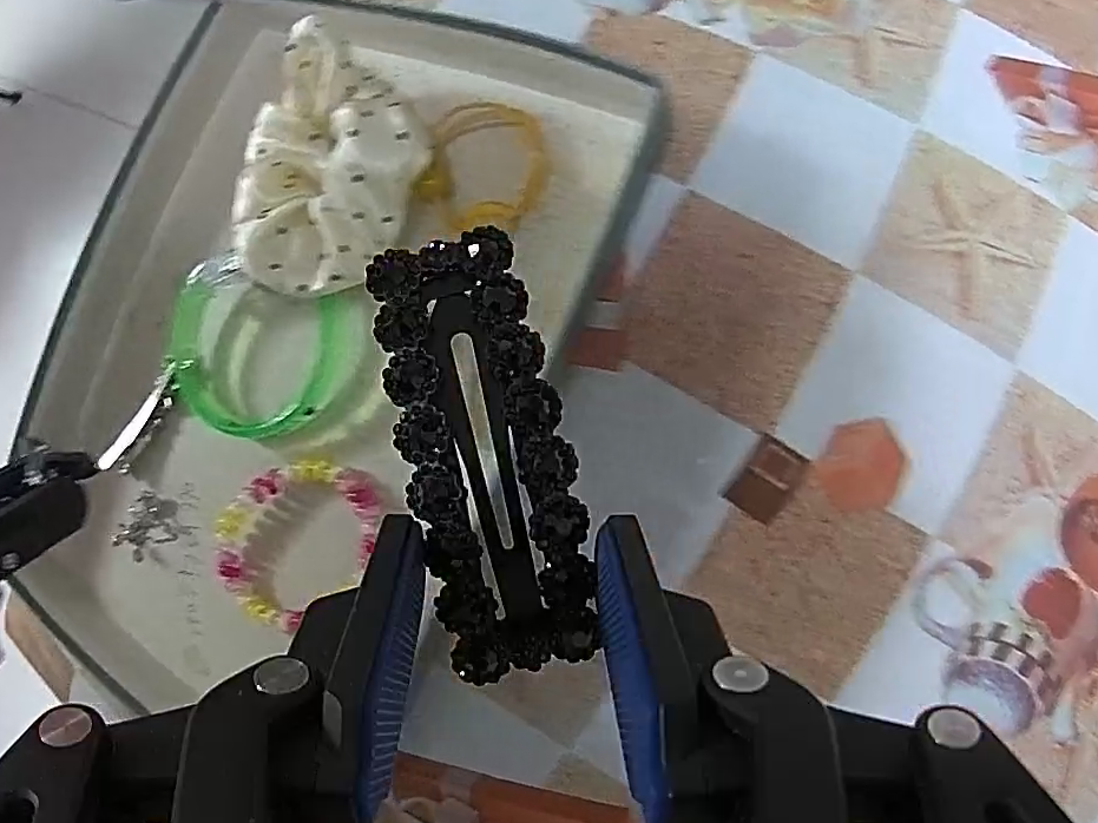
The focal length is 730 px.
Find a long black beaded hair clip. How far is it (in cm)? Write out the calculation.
Pixel: (442, 290)
Edges: (432, 242), (539, 668)
Size in pixels = √((539 - 432)² + (668 - 242)²) = 439 px
True size ≈ 7.8 cm
Depth = focal length × true size / size in pixels = 730 × 7.8 / 439 = 13.0 cm
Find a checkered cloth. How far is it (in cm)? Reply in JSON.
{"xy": [849, 295], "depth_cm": 22.2}
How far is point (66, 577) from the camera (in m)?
0.288
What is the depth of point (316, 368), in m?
0.251
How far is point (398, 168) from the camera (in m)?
0.232
